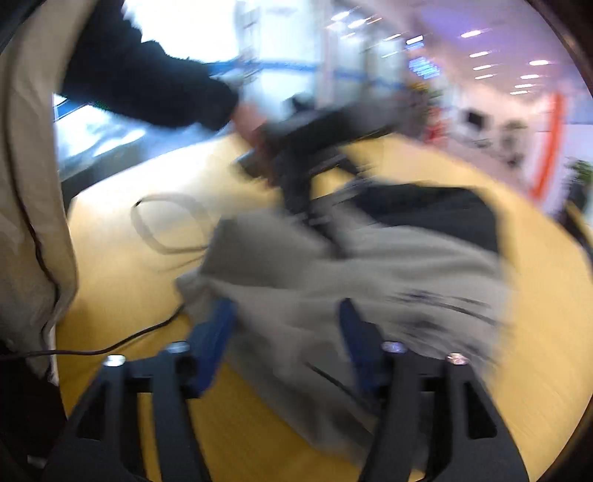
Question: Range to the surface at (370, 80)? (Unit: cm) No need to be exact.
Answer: 254 centimeters from the camera.

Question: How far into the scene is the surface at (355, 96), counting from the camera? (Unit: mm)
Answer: Roughly 2532 millimeters.

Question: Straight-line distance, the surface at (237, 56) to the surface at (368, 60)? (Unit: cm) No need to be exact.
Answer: Somewhere around 210 centimeters.

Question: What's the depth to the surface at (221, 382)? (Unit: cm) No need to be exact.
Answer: Looks like 13 centimeters.

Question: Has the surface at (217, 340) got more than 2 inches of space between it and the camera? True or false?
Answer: True.

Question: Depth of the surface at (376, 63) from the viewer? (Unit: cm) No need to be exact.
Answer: It's about 242 centimeters away.

